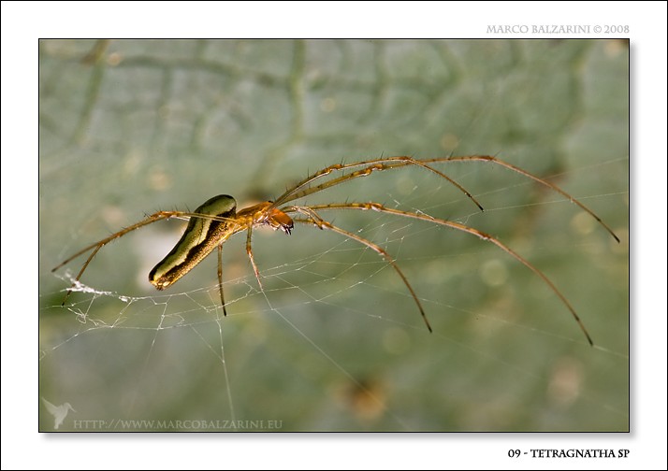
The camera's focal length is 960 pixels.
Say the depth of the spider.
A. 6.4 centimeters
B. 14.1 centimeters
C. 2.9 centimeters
A
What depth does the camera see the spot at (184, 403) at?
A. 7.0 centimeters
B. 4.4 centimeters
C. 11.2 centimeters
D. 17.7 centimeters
A
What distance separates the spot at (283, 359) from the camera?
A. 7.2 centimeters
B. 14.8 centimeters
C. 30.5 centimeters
A
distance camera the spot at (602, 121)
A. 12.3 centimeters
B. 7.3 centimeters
B
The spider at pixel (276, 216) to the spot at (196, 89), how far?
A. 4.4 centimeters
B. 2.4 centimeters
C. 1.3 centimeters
C
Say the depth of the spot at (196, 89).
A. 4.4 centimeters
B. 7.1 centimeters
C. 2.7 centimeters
B
